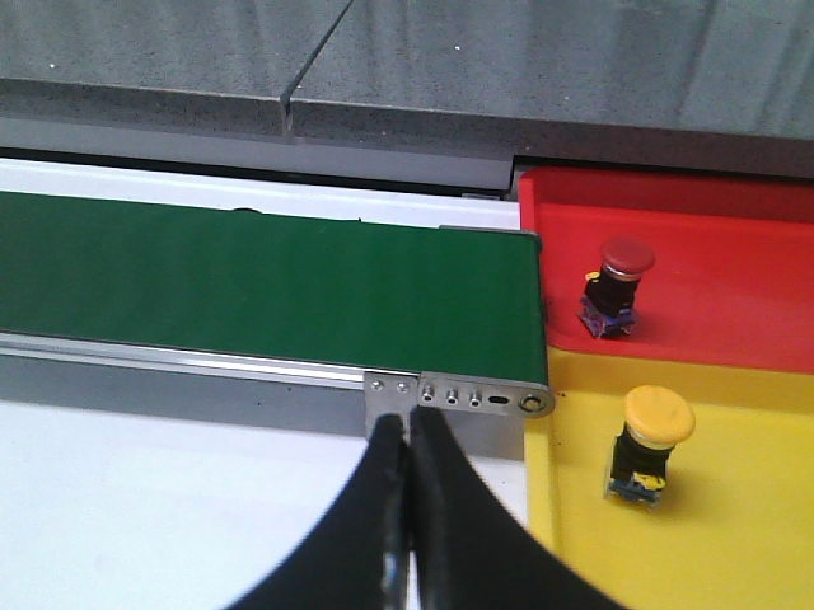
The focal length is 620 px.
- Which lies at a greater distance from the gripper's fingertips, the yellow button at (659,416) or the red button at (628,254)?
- the red button
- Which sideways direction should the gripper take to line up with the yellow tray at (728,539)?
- right
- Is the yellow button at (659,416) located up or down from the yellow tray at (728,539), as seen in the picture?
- up
